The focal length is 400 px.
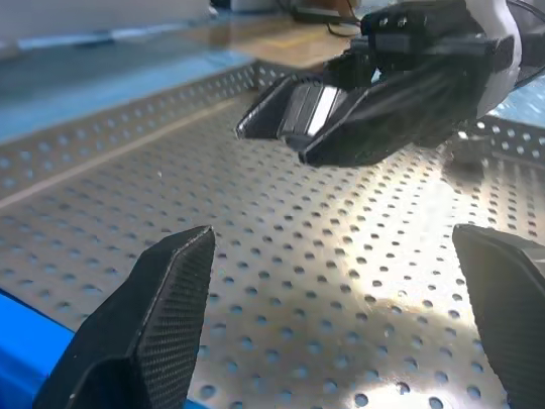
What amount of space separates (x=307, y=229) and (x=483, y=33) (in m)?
0.15

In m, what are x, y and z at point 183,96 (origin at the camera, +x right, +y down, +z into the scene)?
(-0.088, -0.108, 0.397)

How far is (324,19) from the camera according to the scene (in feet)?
3.14

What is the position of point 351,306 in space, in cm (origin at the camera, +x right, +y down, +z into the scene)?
(4.4, 5.6, 21.5)

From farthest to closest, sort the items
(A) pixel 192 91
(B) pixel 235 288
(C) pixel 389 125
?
(A) pixel 192 91, (B) pixel 235 288, (C) pixel 389 125

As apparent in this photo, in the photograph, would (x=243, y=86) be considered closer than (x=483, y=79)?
No

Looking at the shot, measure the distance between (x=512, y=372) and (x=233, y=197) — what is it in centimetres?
23.7

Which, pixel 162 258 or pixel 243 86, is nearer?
pixel 162 258

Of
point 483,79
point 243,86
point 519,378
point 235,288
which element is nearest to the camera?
point 519,378

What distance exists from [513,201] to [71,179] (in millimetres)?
359

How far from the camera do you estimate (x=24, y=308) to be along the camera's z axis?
0.13 metres

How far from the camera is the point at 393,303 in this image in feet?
0.72

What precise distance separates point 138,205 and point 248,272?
10.0 centimetres

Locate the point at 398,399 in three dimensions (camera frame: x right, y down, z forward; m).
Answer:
(0.055, 0.085, 0.169)

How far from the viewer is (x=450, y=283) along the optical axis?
23.7cm

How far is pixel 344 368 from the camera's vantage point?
18.2 cm

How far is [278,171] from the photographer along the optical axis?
33.5 centimetres

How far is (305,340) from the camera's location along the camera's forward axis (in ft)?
0.64

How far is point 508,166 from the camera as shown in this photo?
379mm

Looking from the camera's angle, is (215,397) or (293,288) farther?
(293,288)

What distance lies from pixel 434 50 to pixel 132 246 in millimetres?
195

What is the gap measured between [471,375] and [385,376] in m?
0.04

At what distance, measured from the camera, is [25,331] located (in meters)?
0.12
